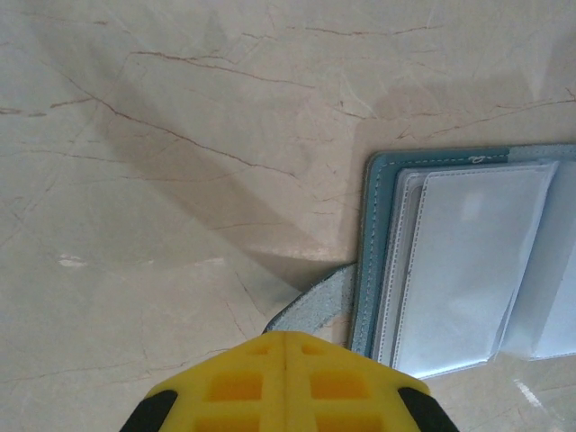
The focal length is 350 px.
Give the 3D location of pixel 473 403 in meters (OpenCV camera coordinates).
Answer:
(0.107, 0.104, 0.195)

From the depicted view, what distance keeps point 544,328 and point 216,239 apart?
151mm

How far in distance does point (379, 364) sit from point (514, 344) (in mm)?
132

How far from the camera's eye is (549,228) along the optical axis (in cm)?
14.2

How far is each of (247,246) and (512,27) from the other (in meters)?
0.11

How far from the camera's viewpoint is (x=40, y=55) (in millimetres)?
82

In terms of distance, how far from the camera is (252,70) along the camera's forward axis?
0.10 metres

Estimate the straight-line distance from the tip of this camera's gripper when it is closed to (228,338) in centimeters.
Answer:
4.2

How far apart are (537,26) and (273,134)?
98mm

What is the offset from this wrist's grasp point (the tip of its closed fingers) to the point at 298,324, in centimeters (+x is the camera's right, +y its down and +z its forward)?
(0.5, 0.3, 3.4)

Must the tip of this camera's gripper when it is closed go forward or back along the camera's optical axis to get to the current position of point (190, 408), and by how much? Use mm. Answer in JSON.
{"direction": "back", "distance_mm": 35}

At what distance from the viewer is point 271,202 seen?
0.371 feet

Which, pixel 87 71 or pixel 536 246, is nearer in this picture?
pixel 87 71

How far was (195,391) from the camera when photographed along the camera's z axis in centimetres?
6.3

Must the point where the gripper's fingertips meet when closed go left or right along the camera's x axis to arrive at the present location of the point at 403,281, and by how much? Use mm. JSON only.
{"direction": "right", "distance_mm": 44}

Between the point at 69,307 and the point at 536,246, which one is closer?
the point at 69,307

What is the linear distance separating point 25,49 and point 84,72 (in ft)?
0.04

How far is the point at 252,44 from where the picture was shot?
0.09m

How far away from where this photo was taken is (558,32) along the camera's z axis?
12.1 centimetres

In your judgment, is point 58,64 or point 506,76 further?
point 506,76

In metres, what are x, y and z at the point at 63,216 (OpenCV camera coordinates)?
(-0.060, 0.000, 0.096)

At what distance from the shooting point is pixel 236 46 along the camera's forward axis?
0.09m

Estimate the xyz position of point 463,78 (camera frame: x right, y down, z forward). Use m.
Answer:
(0.060, -0.046, 0.116)

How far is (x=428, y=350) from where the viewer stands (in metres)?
0.15

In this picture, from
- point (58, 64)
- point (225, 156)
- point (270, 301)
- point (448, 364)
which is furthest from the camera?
point (448, 364)

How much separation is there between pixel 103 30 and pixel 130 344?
0.09 meters

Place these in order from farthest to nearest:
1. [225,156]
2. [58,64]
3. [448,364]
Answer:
[448,364] > [225,156] > [58,64]
